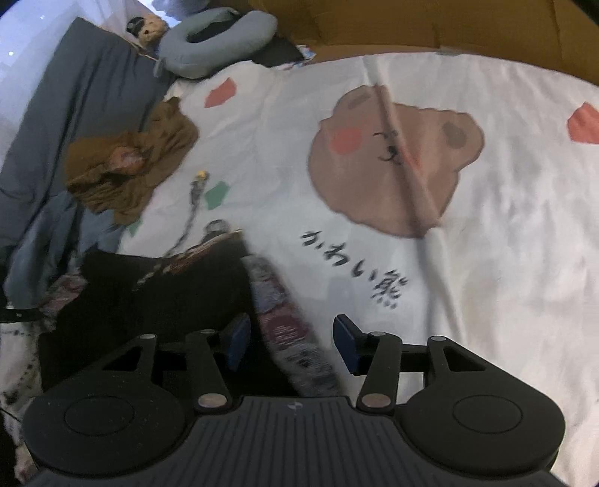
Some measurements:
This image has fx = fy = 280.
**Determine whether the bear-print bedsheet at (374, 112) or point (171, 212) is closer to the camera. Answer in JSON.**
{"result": "bear-print bedsheet at (374, 112)"}

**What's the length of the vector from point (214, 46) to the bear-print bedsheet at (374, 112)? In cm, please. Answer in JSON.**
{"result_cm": 41.8}

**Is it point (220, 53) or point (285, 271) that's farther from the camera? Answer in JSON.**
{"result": "point (220, 53)"}

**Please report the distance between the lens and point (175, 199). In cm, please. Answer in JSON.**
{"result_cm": 41.4}

